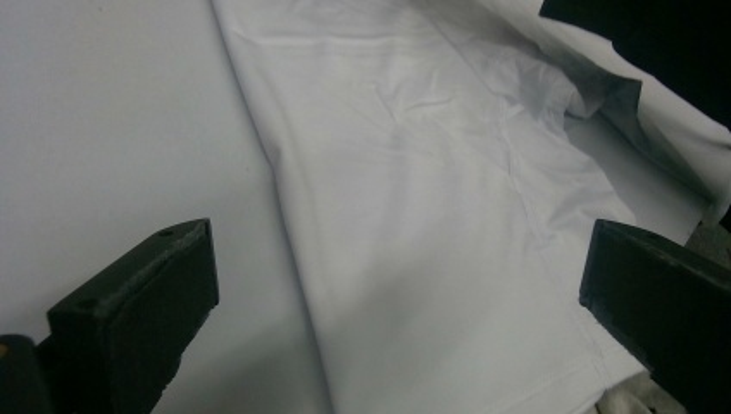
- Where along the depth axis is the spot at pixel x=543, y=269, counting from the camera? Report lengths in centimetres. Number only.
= 19.1
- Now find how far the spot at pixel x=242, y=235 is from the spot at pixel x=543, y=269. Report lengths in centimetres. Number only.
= 14.8
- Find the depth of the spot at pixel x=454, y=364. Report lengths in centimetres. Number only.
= 15.0
